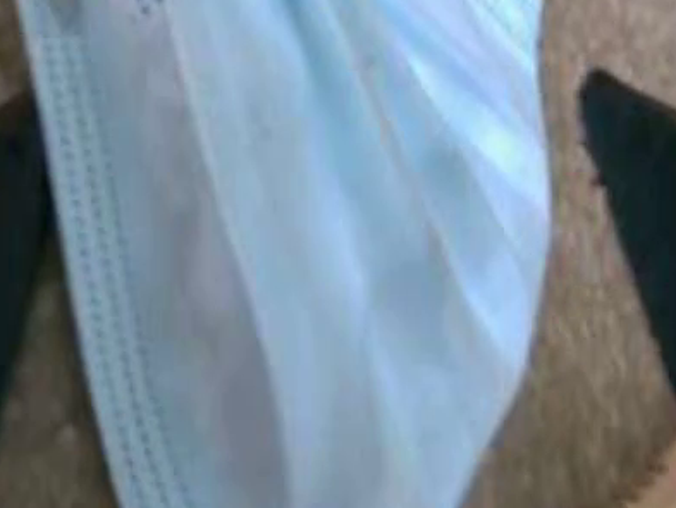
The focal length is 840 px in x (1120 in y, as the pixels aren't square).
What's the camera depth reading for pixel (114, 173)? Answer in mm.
About 127 millimeters.
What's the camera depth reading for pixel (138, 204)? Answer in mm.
About 127 millimeters.
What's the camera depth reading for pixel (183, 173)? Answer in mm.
About 133 millimeters.
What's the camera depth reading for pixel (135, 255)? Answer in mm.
About 123 millimeters.
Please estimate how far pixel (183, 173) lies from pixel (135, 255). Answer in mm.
About 15 millimeters.
